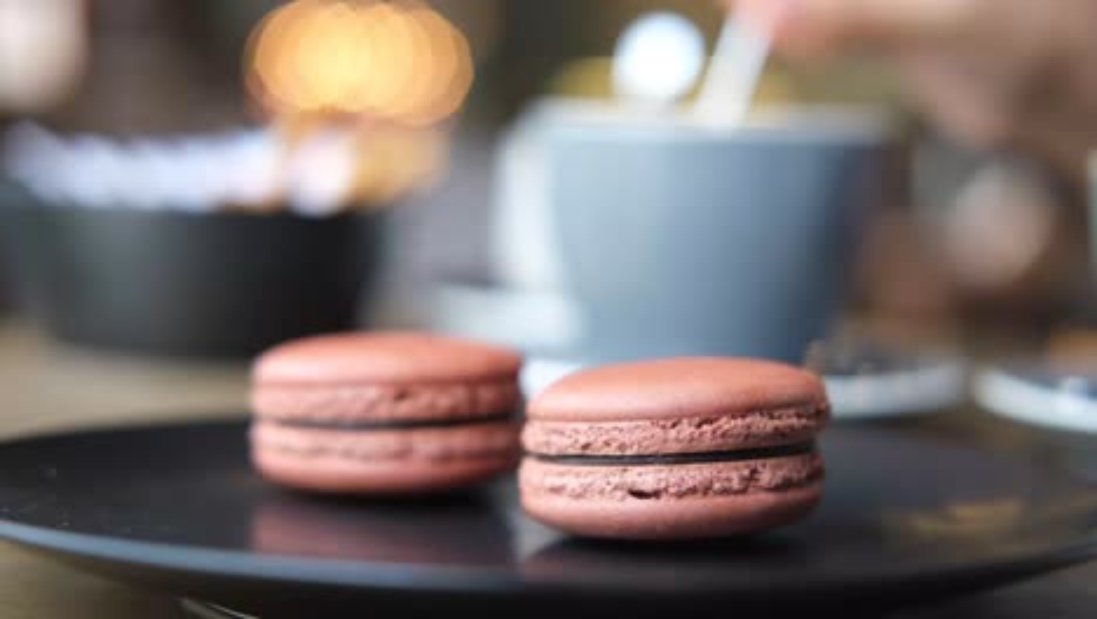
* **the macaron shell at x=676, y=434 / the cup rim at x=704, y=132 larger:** the cup rim
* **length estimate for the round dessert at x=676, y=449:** 5 cm
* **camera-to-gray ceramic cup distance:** 60 cm
